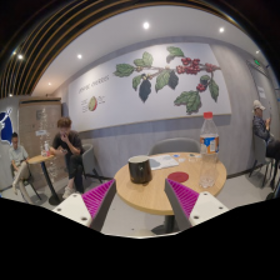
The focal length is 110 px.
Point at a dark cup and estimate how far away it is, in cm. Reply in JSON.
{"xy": [139, 170], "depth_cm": 41.6}
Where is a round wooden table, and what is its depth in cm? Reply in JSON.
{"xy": [140, 190], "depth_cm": 38.0}
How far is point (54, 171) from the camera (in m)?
2.004
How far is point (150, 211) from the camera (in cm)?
27.9
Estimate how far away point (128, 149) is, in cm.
178.9
